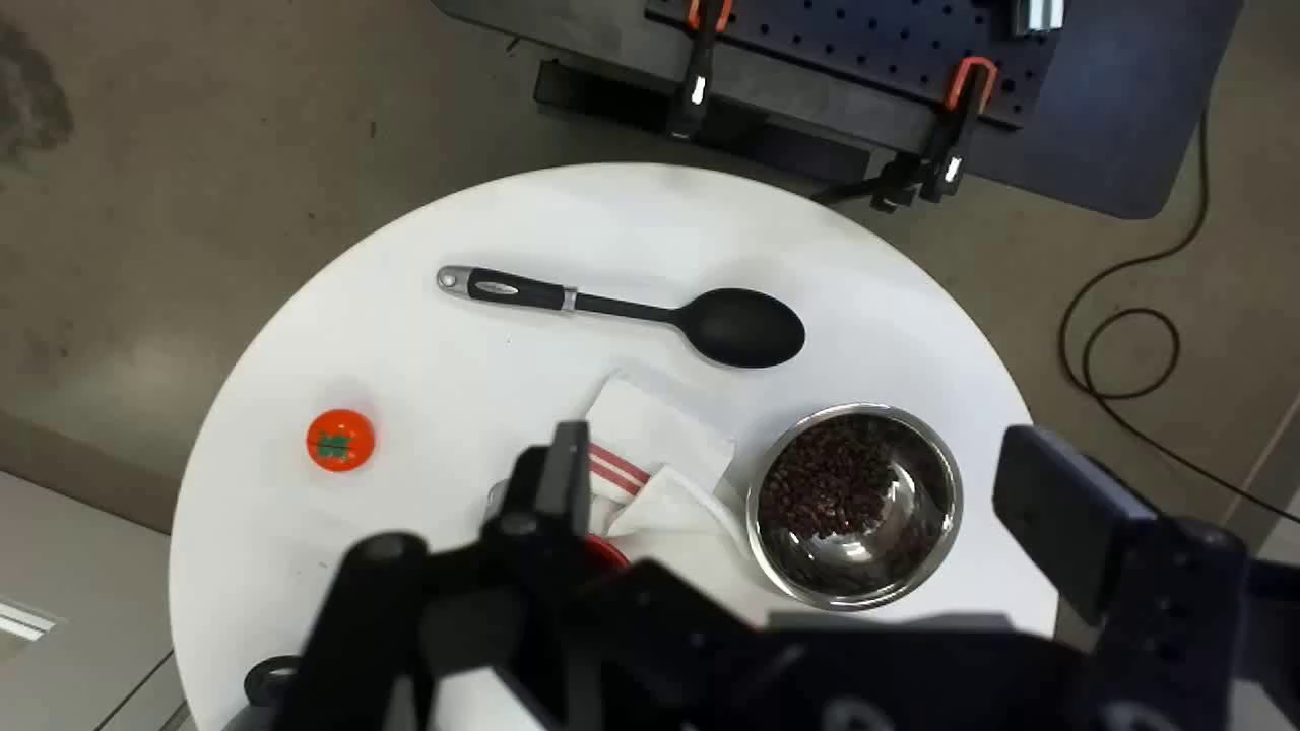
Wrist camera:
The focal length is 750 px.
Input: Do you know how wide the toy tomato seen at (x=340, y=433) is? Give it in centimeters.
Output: About 6 centimeters.
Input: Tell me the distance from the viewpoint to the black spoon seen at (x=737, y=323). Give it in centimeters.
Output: The camera is 69 centimeters from the black spoon seen at (x=737, y=323).
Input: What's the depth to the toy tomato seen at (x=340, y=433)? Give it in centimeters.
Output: The camera is 70 centimeters from the toy tomato seen at (x=340, y=433).
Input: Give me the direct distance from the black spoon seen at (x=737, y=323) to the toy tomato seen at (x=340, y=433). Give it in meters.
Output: Approximately 0.38 meters.
